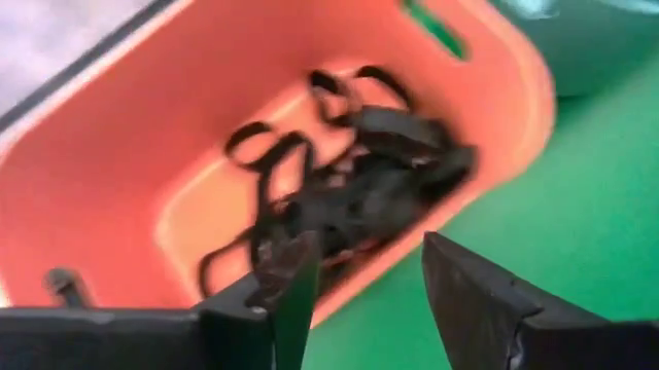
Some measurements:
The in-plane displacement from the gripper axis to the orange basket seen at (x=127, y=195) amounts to 17 cm left and 4 cm down.
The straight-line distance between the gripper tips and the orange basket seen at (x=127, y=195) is 22 cm.
